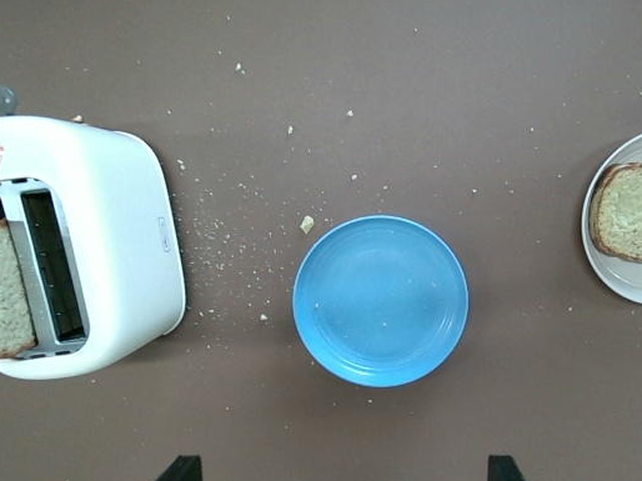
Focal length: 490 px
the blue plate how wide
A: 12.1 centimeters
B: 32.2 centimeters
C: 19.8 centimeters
C
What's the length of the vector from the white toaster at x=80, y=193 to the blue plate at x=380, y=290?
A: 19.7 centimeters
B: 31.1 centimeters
B
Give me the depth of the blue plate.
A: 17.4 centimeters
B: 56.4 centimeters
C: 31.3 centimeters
B
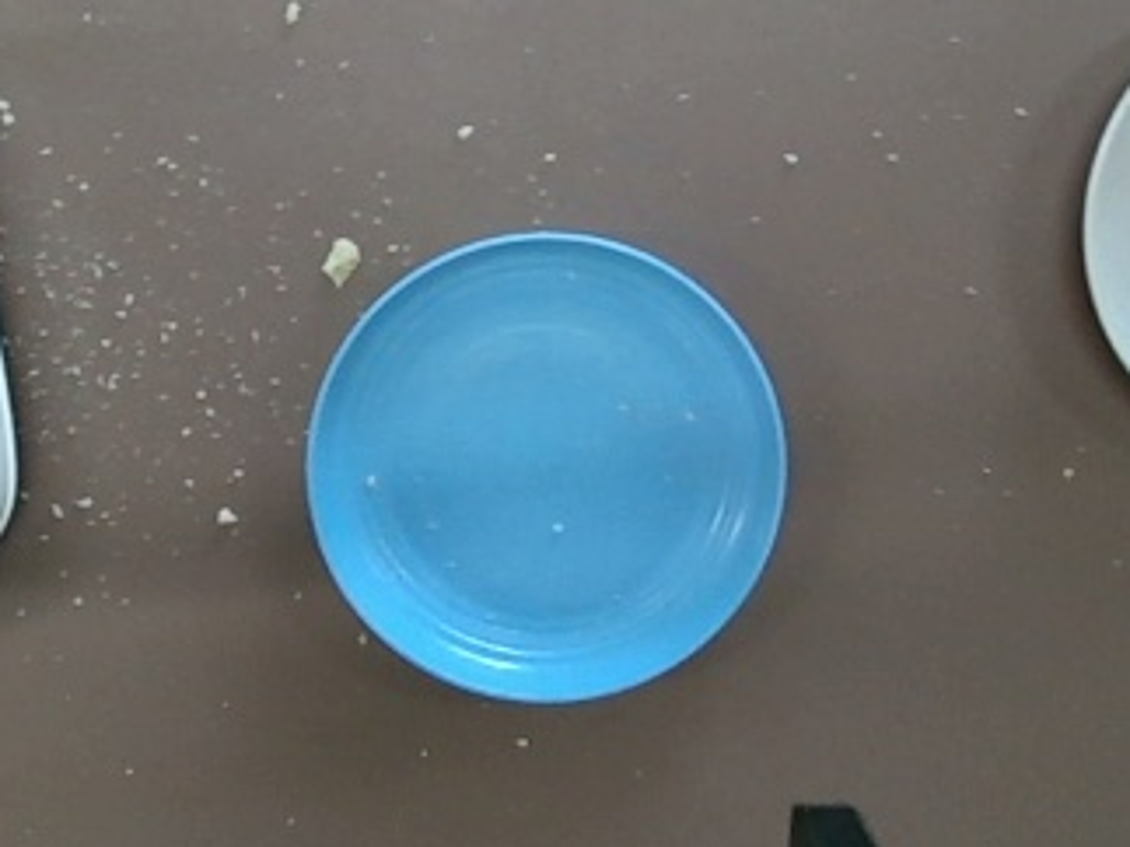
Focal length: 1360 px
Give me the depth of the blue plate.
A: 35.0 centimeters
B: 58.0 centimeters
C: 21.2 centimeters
B
